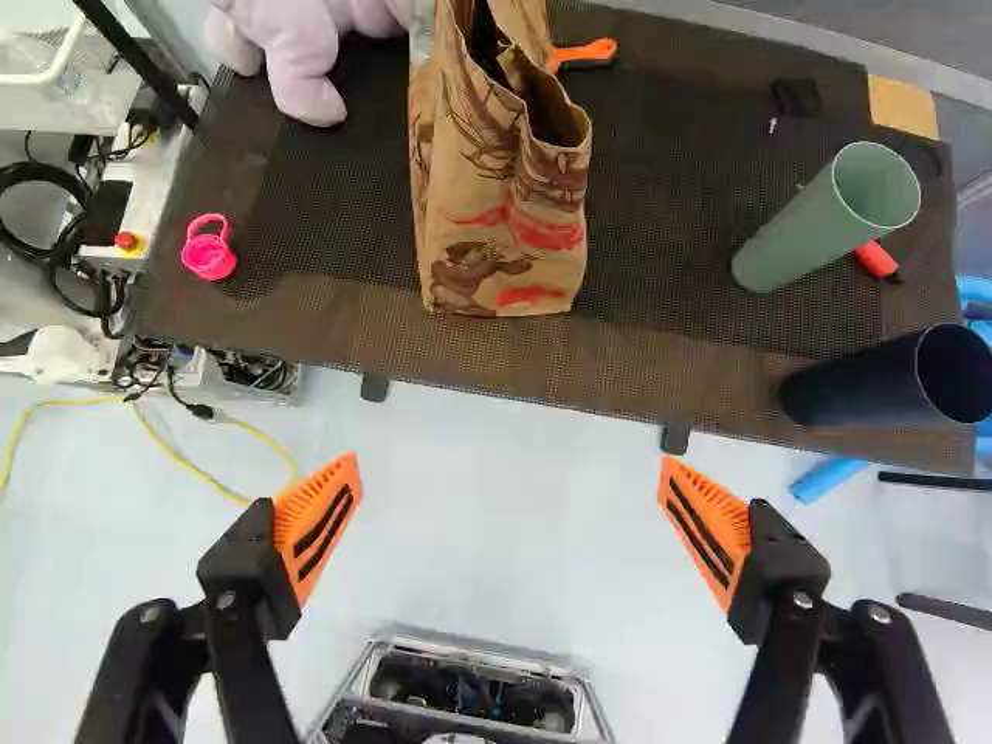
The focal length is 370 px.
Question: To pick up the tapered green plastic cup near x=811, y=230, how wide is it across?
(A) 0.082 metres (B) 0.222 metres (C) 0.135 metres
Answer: (A)

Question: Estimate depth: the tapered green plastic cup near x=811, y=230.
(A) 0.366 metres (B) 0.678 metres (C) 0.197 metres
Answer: (A)

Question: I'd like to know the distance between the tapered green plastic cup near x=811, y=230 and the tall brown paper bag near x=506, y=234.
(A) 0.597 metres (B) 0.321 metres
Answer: (B)

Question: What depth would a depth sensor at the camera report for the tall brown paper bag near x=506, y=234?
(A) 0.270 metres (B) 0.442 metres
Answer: (A)

